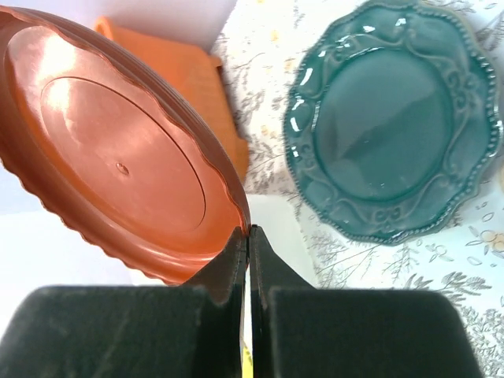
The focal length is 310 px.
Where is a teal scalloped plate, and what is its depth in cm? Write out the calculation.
Location: (392, 125)
Edges: (308, 203), (475, 39)
Apparent span = √((475 - 308)² + (203 - 39)²) = 234 px
Physical span ≈ 19.3 cm
Depth = focal length × physical span / apparent span = 310 × 19.3 / 234 = 25.6 cm
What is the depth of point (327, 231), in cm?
34.9
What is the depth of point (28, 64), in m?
0.141
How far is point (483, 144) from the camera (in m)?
0.200
